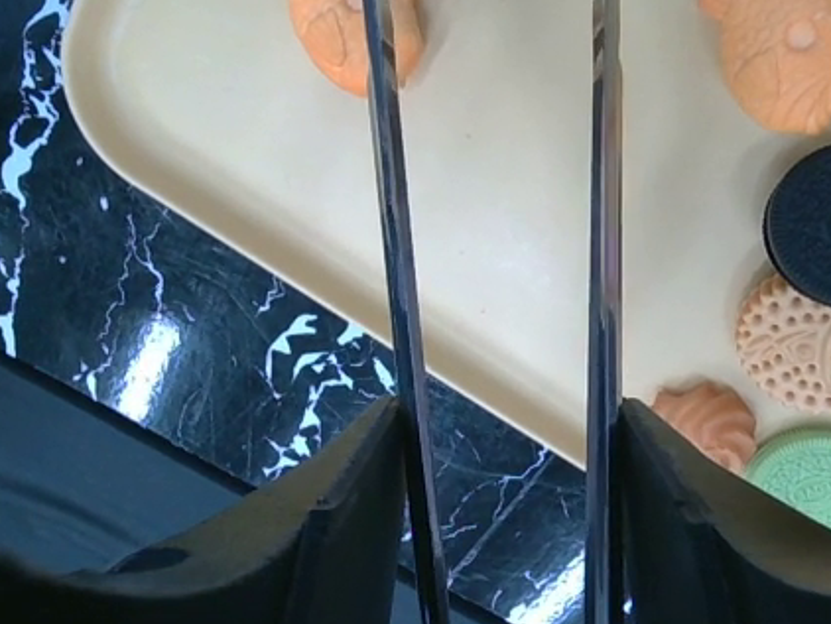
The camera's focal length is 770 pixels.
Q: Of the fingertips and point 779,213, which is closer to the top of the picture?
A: Point 779,213
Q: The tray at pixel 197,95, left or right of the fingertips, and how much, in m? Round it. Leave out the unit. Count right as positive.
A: -0.10
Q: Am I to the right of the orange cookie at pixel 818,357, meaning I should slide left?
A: No
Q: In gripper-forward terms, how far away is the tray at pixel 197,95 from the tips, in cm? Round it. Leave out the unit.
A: 12
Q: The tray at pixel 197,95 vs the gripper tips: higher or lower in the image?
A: Higher
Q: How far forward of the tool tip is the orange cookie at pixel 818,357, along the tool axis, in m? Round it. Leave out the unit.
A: 0.06
